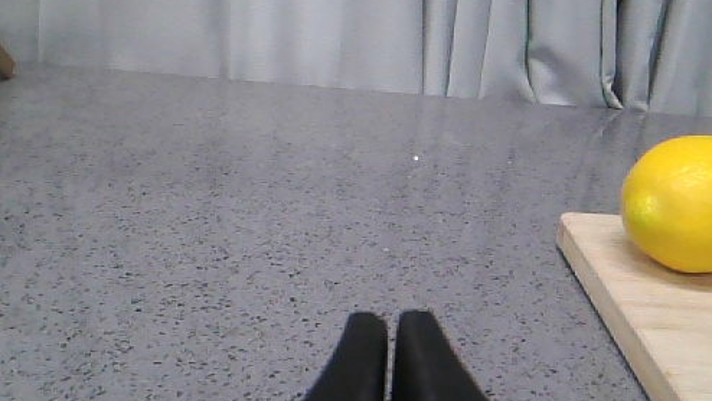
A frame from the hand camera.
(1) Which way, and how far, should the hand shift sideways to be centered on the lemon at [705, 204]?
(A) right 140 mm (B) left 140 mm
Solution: (A)
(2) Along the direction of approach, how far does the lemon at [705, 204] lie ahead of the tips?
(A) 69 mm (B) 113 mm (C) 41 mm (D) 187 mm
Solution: (D)
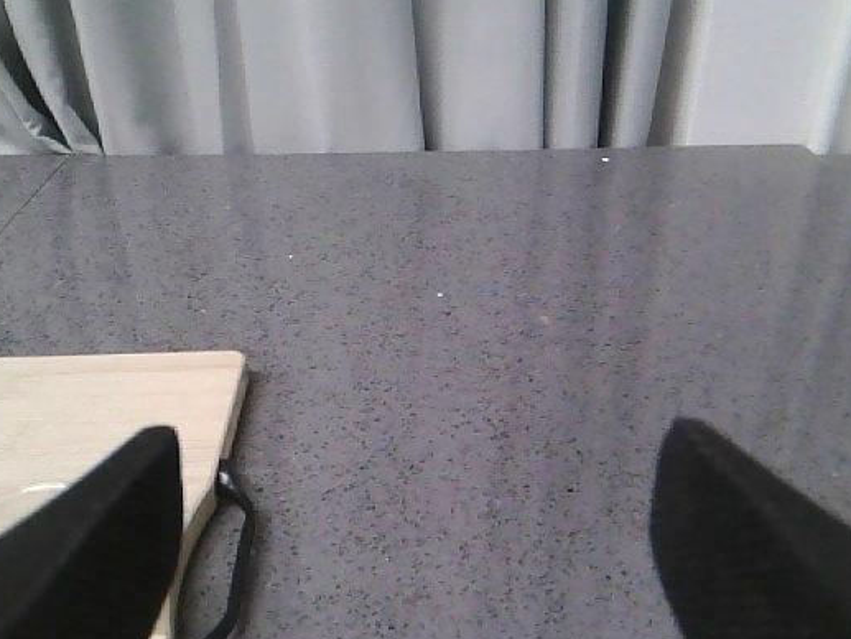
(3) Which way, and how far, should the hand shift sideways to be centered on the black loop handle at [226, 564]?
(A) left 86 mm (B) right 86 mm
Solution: (A)
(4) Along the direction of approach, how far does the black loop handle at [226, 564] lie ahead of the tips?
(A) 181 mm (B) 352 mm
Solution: (A)
